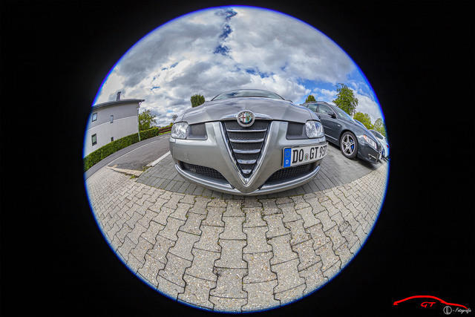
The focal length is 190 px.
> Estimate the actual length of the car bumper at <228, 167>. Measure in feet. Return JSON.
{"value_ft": 5.0}
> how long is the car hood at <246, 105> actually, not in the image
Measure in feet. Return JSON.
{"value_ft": 4.9}
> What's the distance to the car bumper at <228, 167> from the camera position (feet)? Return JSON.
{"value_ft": 6.6}
